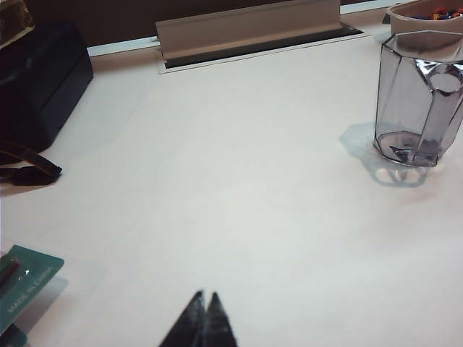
The fingertips would draw level with the dark case located at x=45, y=66 after a forward move of 34.7 cm.
The lateral move that lines the hand up with the dark case located at x=45, y=66 is 22.7 cm left.
